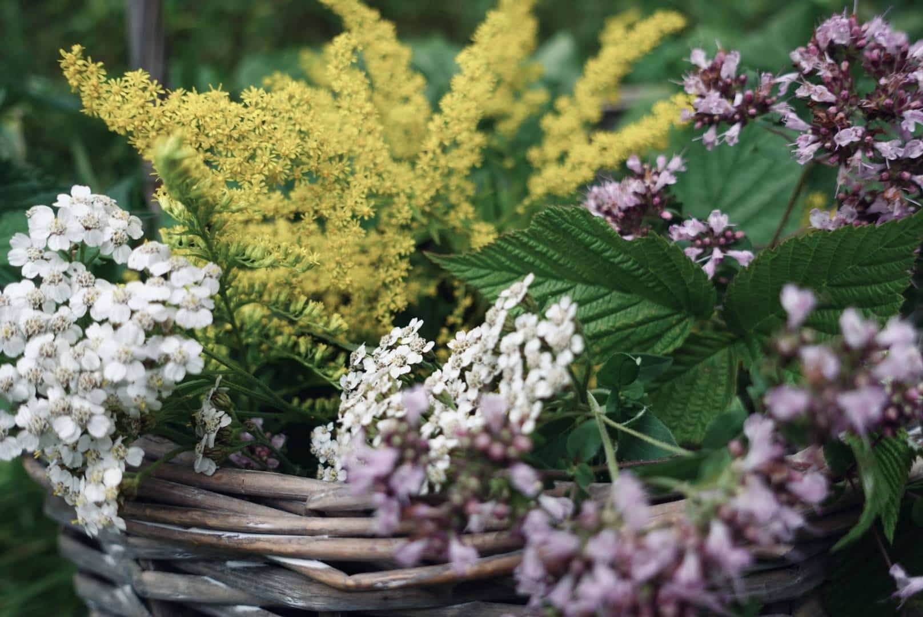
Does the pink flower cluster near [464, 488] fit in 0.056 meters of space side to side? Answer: yes
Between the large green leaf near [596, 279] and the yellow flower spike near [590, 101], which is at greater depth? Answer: the yellow flower spike
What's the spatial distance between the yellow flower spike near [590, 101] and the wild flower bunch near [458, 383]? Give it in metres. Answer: 0.158 meters
